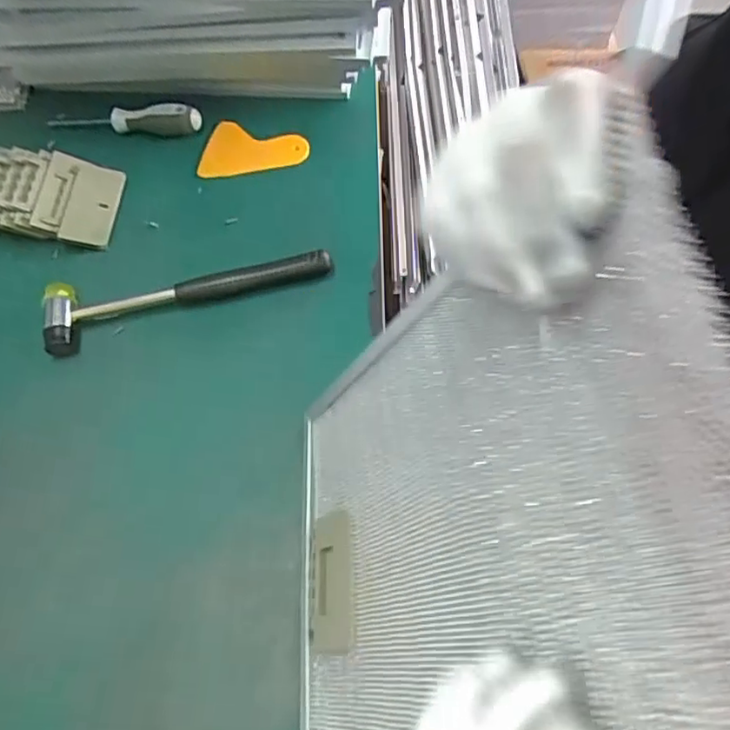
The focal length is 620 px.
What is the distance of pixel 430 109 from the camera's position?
87.3 cm

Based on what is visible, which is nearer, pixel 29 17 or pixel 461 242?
pixel 461 242

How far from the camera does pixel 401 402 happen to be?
34.9 centimetres

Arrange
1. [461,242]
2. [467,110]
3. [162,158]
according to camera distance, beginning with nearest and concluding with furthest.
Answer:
[461,242]
[162,158]
[467,110]

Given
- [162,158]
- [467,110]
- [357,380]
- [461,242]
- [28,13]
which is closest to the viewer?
[461,242]

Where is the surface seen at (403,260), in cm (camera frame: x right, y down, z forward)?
(4.8, -12.8, 74.8)

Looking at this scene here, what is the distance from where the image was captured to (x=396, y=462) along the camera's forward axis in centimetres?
35.8

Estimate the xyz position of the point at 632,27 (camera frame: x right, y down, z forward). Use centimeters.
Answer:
(58.5, -73.8, 132.1)

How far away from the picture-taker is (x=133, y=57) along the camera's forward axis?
0.567m

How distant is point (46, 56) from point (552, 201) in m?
0.557

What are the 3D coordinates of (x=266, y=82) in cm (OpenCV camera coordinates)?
(-9.7, -28.0, 61.4)

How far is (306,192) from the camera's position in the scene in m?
0.624

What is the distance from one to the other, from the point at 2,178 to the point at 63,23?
0.487 ft

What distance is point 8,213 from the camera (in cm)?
56.2

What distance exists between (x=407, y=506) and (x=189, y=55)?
458 mm

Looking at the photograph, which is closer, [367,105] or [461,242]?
[461,242]

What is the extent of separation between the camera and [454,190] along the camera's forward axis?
23.3 centimetres

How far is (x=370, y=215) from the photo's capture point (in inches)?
26.04

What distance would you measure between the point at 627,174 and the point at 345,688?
0.327 m

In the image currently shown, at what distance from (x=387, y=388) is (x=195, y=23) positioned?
0.382 meters

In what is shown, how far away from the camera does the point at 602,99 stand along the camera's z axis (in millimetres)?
202

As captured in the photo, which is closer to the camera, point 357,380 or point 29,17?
point 357,380

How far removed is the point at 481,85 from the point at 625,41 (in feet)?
2.283
